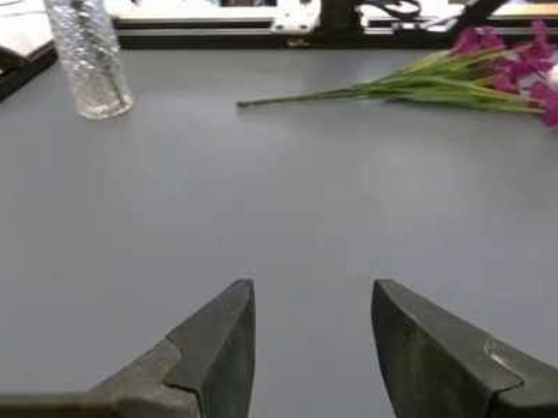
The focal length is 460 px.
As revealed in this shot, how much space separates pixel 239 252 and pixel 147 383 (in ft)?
0.79

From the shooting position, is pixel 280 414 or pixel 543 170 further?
pixel 543 170

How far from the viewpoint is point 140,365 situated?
65 mm

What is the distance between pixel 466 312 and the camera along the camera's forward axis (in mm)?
252

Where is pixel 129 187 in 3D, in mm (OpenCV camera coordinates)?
(-120, -17, 366)

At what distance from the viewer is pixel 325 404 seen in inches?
8.47

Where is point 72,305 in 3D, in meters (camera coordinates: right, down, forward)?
(-0.124, 0.058, 0.271)

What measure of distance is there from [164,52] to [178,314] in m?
0.44

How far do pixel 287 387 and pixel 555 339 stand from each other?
0.465 ft

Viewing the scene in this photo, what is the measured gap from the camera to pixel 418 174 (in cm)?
35.6

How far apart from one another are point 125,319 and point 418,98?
13.05 inches

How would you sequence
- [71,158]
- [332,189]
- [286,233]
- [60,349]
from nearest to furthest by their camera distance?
[60,349] → [286,233] → [332,189] → [71,158]

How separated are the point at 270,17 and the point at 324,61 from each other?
0.439ft

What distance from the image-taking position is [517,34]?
53.6 centimetres

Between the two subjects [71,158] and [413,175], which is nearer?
[413,175]

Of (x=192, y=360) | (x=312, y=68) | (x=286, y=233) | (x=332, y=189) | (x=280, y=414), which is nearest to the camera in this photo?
(x=192, y=360)

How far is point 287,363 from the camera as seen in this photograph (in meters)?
0.23

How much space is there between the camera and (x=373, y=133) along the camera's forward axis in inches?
16.05

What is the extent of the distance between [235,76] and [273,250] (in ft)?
0.95

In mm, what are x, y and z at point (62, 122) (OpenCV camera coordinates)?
(-219, -88, 461)

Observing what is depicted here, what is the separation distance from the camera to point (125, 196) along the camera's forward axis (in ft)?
1.17

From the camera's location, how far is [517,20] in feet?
1.86

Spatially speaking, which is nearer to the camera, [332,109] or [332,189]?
[332,189]
